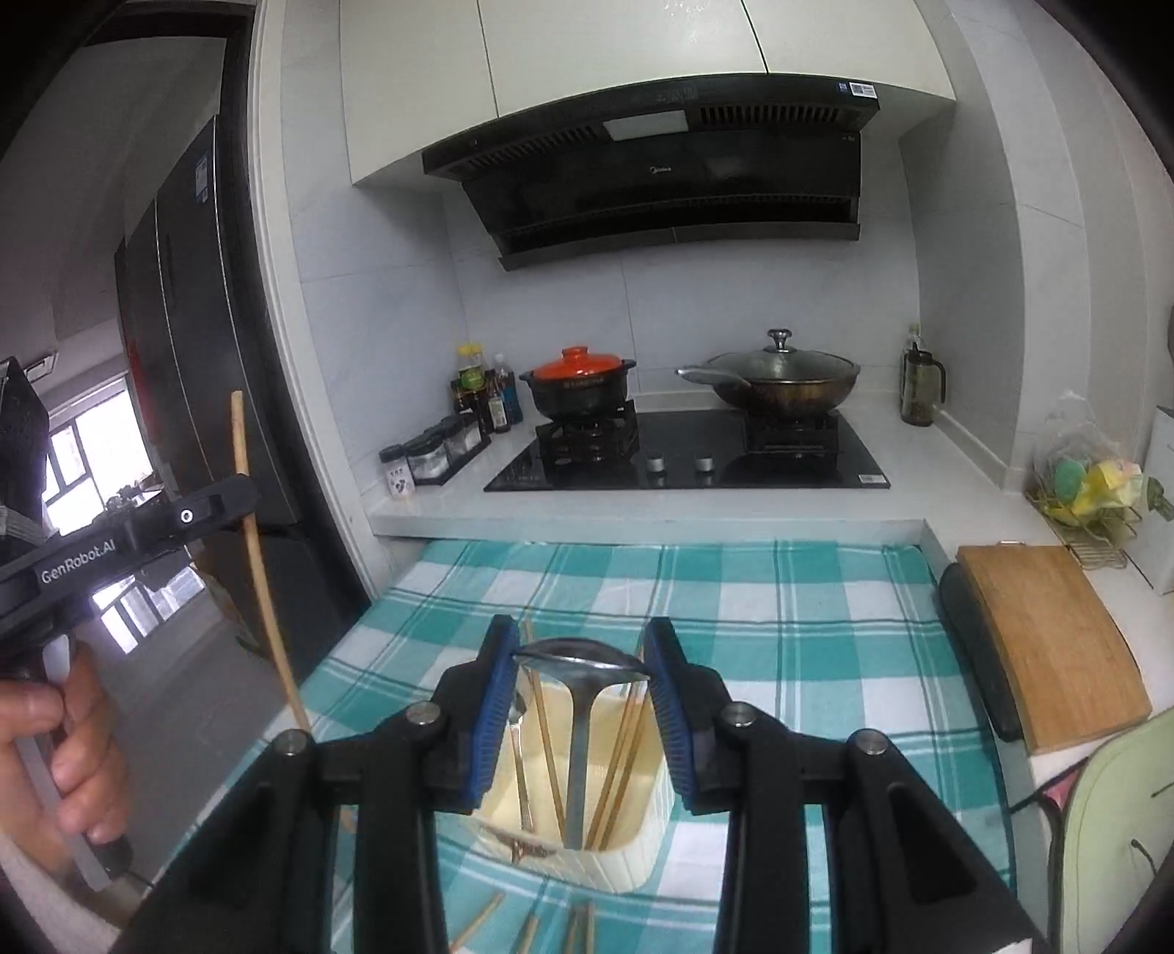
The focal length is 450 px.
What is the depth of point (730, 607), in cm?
55.4
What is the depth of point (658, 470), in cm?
79.0
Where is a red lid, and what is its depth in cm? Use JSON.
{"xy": [577, 362], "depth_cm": 88.8}
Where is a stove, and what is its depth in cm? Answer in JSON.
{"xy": [625, 448], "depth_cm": 92.6}
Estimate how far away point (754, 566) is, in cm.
61.4
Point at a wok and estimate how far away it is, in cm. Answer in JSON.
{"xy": [772, 382], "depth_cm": 69.2}
